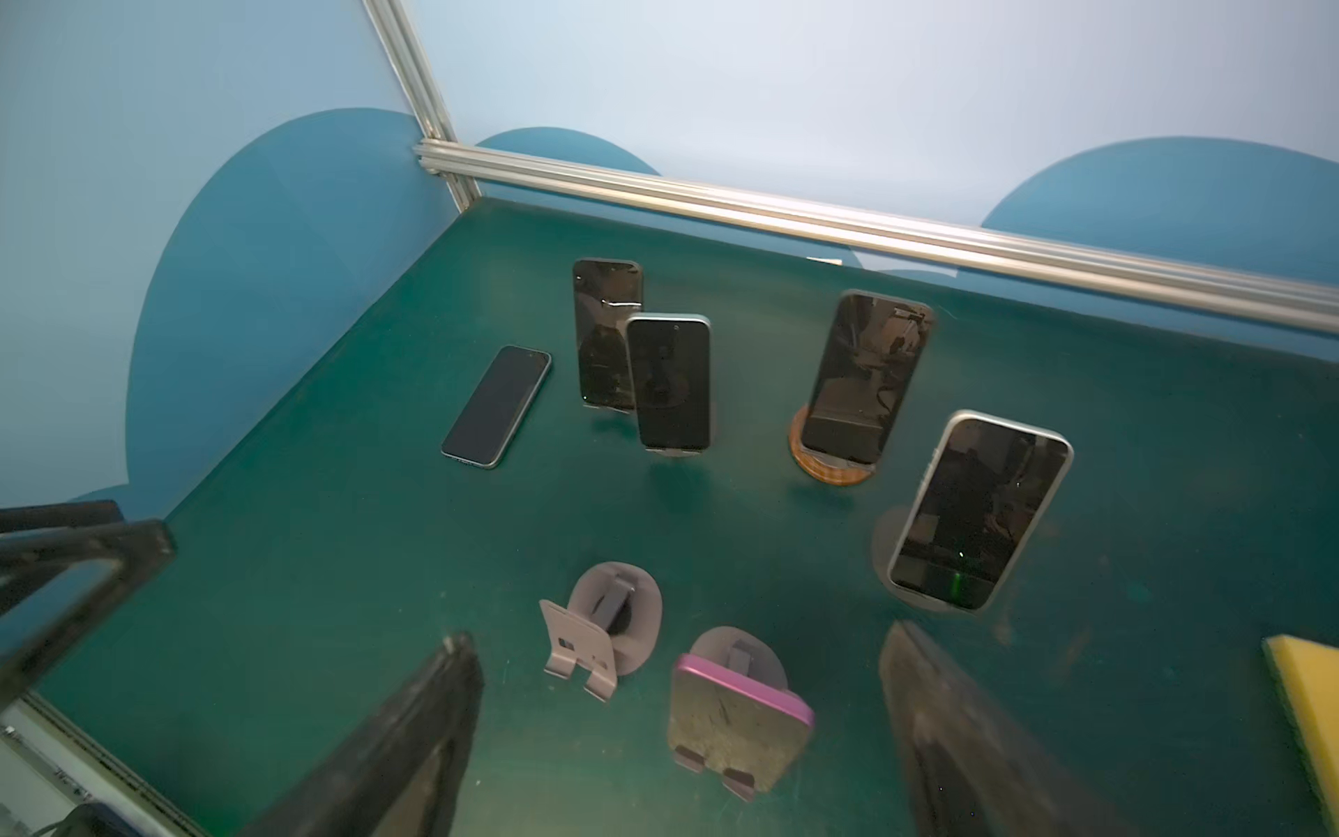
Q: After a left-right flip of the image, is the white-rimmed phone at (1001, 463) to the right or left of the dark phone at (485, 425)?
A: left
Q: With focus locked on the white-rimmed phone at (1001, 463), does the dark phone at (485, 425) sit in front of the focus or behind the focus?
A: behind the focus
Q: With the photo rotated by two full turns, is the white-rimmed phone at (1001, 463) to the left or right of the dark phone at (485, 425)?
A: right
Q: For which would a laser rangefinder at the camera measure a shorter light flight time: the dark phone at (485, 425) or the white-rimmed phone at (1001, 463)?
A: the white-rimmed phone
